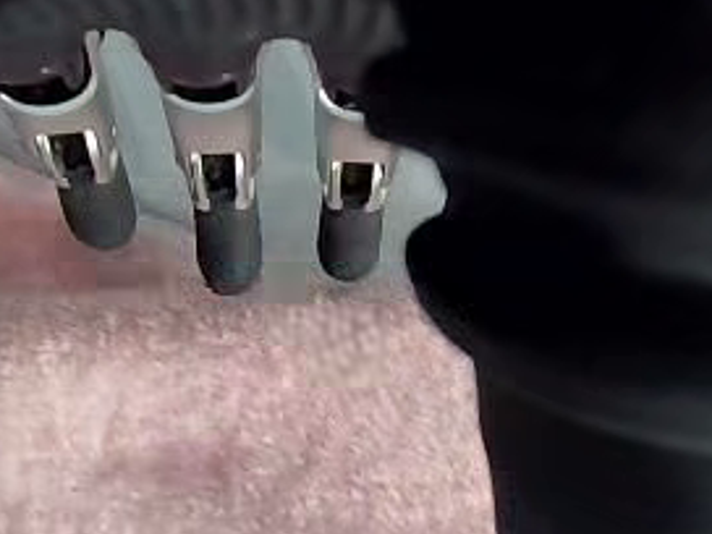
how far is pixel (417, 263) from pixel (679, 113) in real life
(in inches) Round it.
around 1 inch

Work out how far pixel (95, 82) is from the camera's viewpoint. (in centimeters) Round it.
around 13 centimeters

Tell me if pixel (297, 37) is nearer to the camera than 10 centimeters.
yes

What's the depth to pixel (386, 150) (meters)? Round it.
around 0.15 meters

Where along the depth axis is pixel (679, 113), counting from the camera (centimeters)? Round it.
around 5 centimeters

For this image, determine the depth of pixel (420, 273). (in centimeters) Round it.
around 7 centimeters

